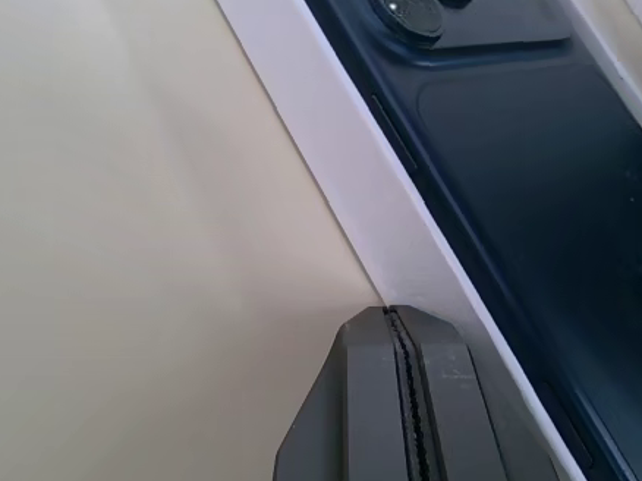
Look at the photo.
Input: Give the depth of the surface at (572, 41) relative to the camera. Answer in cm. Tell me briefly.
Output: Looking through the camera, the surface at (572, 41) is about 13.5 cm away.
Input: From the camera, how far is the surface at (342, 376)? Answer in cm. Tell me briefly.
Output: The estimated depth of the surface at (342, 376) from the camera is 7.3 cm.
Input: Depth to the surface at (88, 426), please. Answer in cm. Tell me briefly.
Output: The camera is separated from the surface at (88, 426) by 7.8 cm.
